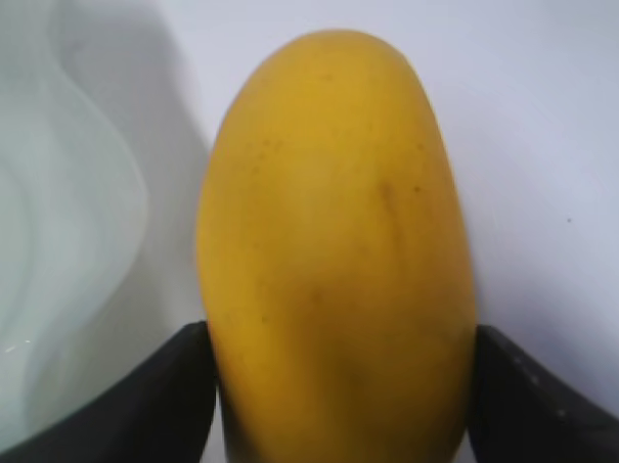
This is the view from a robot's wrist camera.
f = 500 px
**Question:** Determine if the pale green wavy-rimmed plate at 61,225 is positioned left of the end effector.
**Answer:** Yes

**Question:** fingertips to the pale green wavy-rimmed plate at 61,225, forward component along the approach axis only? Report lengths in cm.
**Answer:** 5.5 cm

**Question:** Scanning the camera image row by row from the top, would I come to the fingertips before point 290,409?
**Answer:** Yes

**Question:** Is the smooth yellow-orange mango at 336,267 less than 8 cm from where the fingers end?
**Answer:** Yes

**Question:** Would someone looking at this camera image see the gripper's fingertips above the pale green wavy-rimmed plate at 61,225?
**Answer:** No

